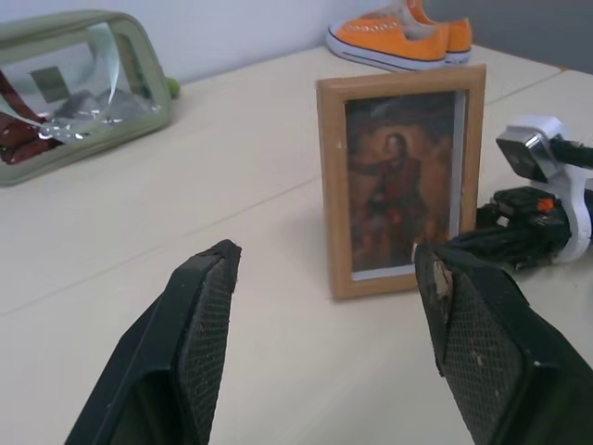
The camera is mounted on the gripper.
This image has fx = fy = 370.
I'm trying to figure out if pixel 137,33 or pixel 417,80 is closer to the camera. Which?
pixel 417,80
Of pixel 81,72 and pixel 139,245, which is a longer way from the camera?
pixel 81,72
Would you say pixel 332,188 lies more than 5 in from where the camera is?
Yes.
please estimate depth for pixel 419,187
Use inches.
10.6
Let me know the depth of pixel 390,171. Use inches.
10.3
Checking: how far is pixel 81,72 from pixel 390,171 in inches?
15.3
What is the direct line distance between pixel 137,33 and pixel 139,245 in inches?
11.1
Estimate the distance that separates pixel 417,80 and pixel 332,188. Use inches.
3.6
